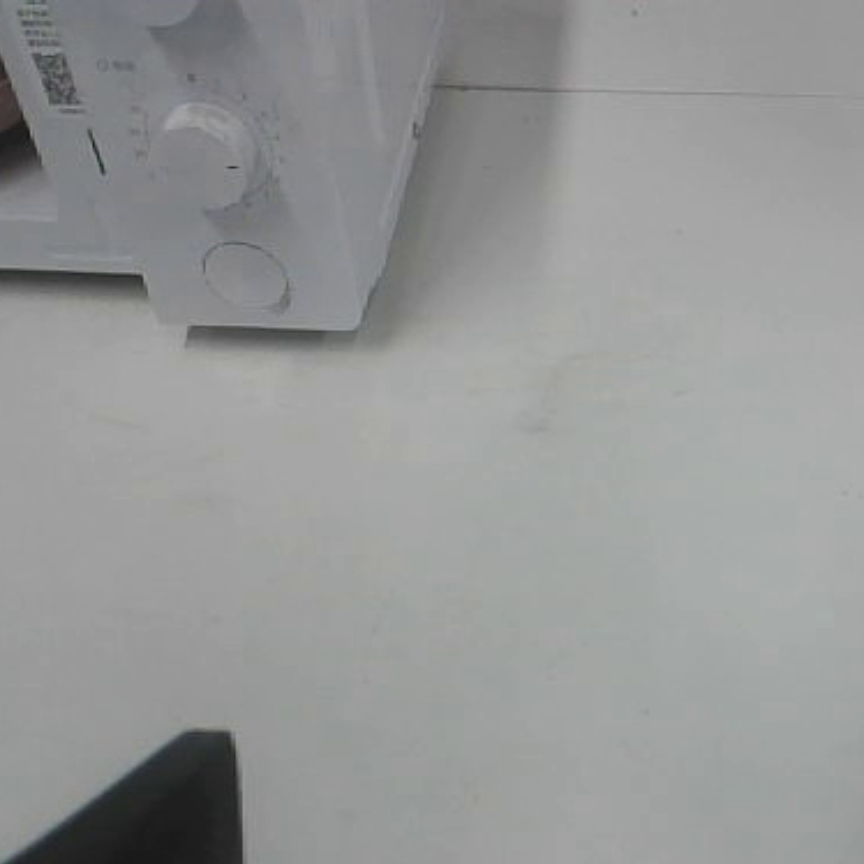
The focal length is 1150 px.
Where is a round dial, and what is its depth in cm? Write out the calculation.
Pixel: (202, 151)
Edge pixels: (172, 190), (241, 121)
Apparent size = √((241 - 172)² + (190 - 121)²) = 98 px
Real size ≈ 3.8 cm
Distance = focal length · real size / apparent size = 1150 · 3.8 / 98 = 44.6 cm
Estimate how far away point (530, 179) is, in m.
0.64
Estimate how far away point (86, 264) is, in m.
0.54
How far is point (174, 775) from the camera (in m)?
0.10
